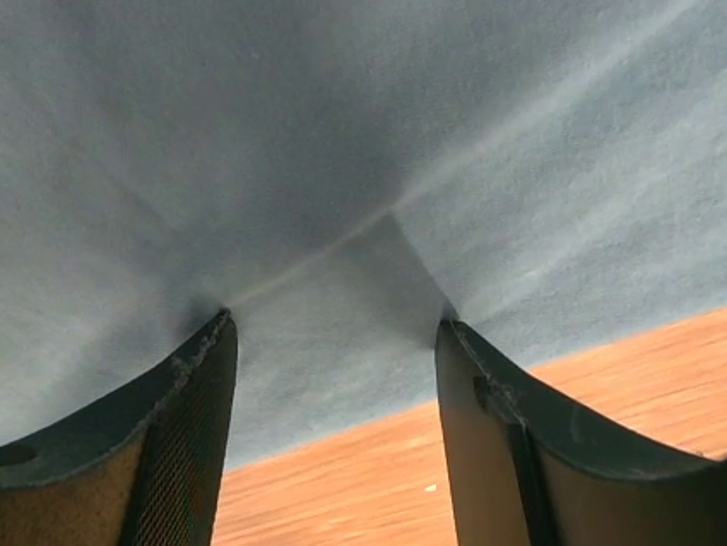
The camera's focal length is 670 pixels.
Is point (x=466, y=139) at a shallower depth than point (x=124, y=336)?
Answer:
yep
Could you figure out which of point (x=35, y=415) and point (x=476, y=17) is farther away? Answer in a sentence.
Answer:
Comparing how far point (x=35, y=415) and point (x=476, y=17) are from the camera, the farther is point (x=35, y=415).
Estimate the true distance between point (x=175, y=462) and point (x=124, y=336). Use cm. Answer in a sentence.
Answer:
The real-world distance between point (x=175, y=462) and point (x=124, y=336) is approximately 6.9 cm.
Does point (x=55, y=17) or point (x=543, y=454) sit farther from the camera? Answer in a sentence.
Answer:
Between point (x=55, y=17) and point (x=543, y=454), the object deeper in the scene is point (x=55, y=17).
